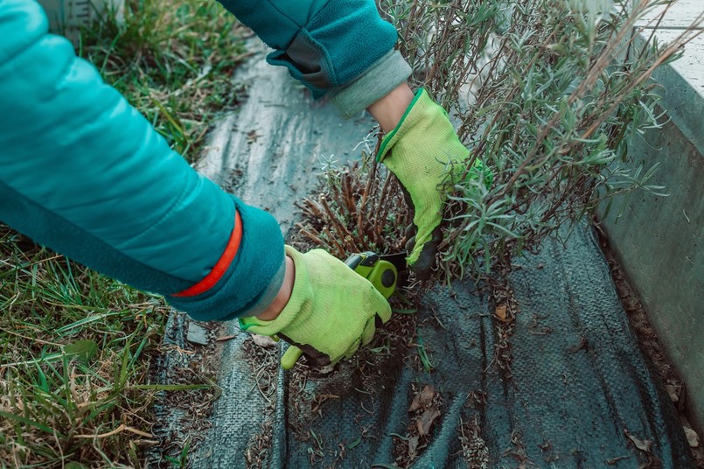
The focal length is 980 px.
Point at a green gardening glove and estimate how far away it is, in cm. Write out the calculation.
Position in the image: (426, 171)
Endpoints: (422, 89), (426, 276)
Span in the image = √((426 − 422)² + (276 − 89)²) = 187 px
Real span ≈ 17.8 cm
Depth = focal length × real span / span in the image = 980 × 17.8 / 187 = 93.3 cm
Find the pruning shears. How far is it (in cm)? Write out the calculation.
Position in the image: (372, 273)
Endpoints: (281, 364), (404, 252)
Span in the image = √((404 − 281)² + (364 − 252)²) = 166 px
Real span ≈ 17.4 cm
Depth = focal length × real span / span in the image = 980 × 17.4 / 166 = 102.7 cm
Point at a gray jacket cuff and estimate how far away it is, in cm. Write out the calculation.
Position in the image: (372, 85)
Endpoints: (338, 109), (405, 60)
Span in the image = √((405 − 338)² + (109 − 60)²) = 83 px
Real span ≈ 7.8 cm
Depth = focal length × real span / span in the image = 980 × 7.8 / 83 = 92.1 cm
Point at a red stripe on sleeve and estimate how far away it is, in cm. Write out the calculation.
Position in the image: (219, 264)
Endpoints: (194, 296), (241, 220)
Span in the image = √((241 − 194)² + (296 − 220)²) = 89 px
Real span ≈ 7.3 cm
Depth = focal length × real span / span in the image = 980 × 7.3 / 89 = 80.4 cm
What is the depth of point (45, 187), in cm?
73.0
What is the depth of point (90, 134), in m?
0.72
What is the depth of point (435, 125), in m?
0.93
